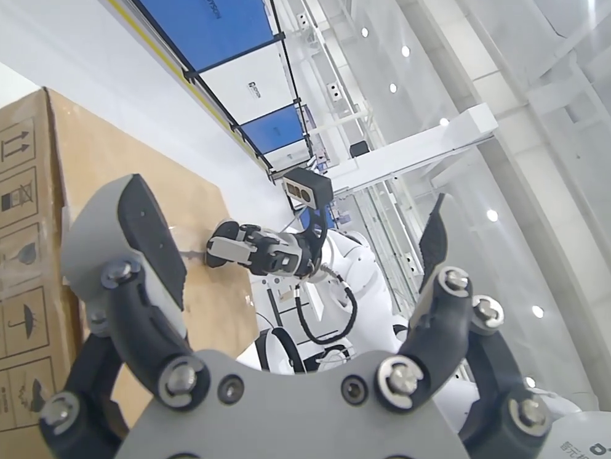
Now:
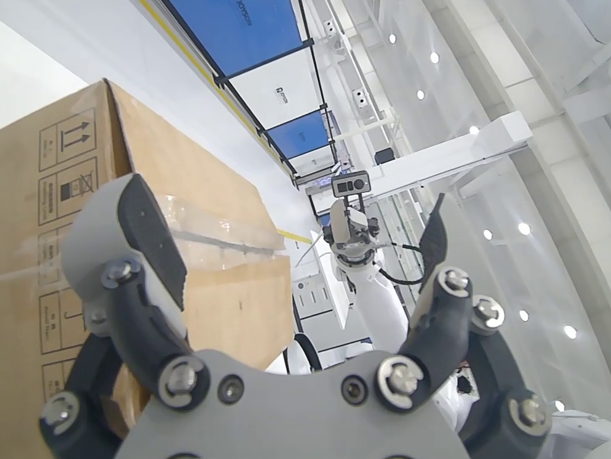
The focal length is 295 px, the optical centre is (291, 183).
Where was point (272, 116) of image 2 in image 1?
[245, 111]
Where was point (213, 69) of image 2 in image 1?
[182, 64]
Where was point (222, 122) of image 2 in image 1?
[194, 118]
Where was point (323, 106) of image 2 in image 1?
[297, 100]
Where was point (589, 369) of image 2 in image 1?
[557, 347]
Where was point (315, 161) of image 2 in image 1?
[291, 155]
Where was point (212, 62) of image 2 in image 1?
[181, 57]
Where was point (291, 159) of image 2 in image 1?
[267, 154]
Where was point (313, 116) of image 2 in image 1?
[287, 110]
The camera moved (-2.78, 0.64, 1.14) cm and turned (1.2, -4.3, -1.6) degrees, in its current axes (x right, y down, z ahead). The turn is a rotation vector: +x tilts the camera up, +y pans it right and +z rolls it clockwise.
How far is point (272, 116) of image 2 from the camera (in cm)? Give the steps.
Match in image 1: (245, 111)
Lens distortion: small
Without the rotation = (245, 111) rotated by (-1.2, 4.3, 1.6) degrees = (270, 117)
Parallax in x = 270 - 272 = -2 px, too small to triangulate
Depth: about 434.0 cm
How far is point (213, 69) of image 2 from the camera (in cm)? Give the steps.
Match in image 1: (182, 64)
Lens distortion: small
Without the rotation = (182, 64) rotated by (-1.2, 4.3, 1.6) degrees = (210, 71)
Parallax in x = 210 - 213 = -3 px, too small to triangulate
Depth: about 323.7 cm
